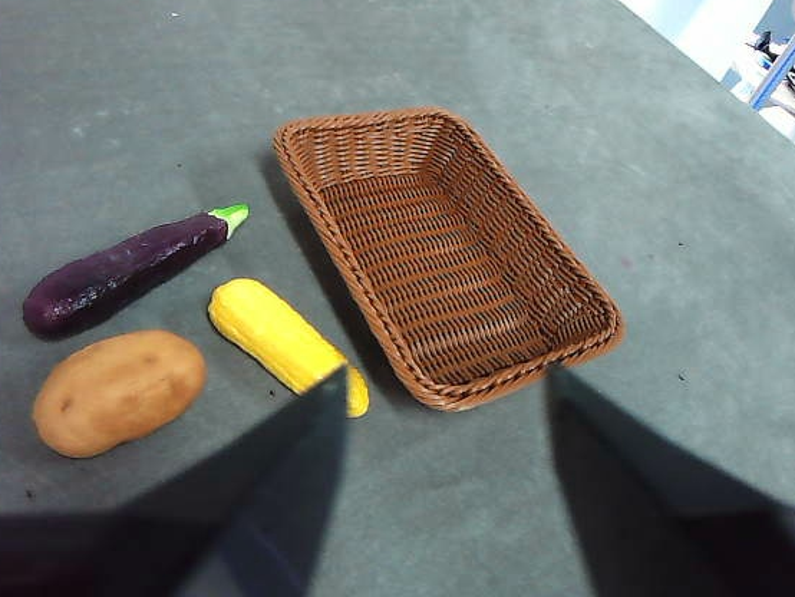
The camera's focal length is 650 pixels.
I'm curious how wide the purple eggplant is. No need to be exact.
4 cm
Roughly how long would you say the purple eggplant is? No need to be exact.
17 cm
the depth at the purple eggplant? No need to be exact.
44 cm
